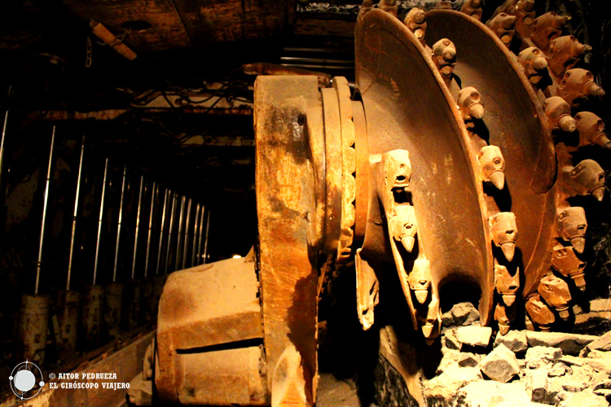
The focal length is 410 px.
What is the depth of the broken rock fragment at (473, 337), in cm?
149.9
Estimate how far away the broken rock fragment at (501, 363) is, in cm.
139.1
